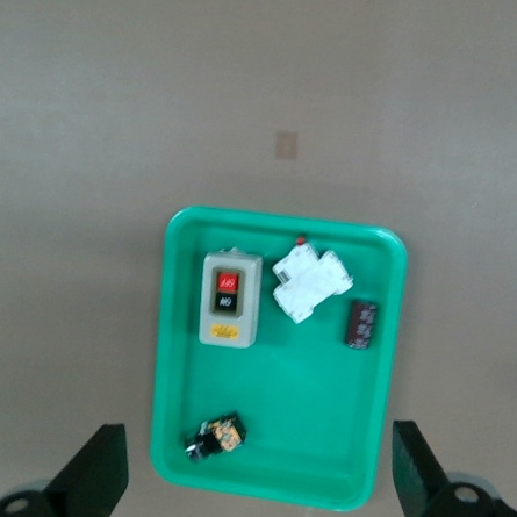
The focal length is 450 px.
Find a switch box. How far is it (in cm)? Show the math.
Pixel: (231, 273)
Edge pixels: (226, 345), (234, 249)
Span in the image = sqrt((234 - 226)^2 + (345 - 249)^2) = 96 px
True span ≈ 10.3 cm
Distance from the camera = focal length * true span / span in the image = 450 * 10.3 / 96 = 48.3 cm
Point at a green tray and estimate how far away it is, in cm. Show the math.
Pixel: (308, 395)
Edge pixels: (255, 496), (290, 216)
Span in the image = sqrt((290 - 255)^2 + (496 - 216)^2) = 282 px
True span ≈ 33.4 cm
Distance from the camera = focal length * true span / span in the image = 450 * 33.4 / 282 = 53.3 cm
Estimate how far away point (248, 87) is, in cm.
49.4
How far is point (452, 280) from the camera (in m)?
0.502
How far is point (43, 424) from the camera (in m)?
0.575
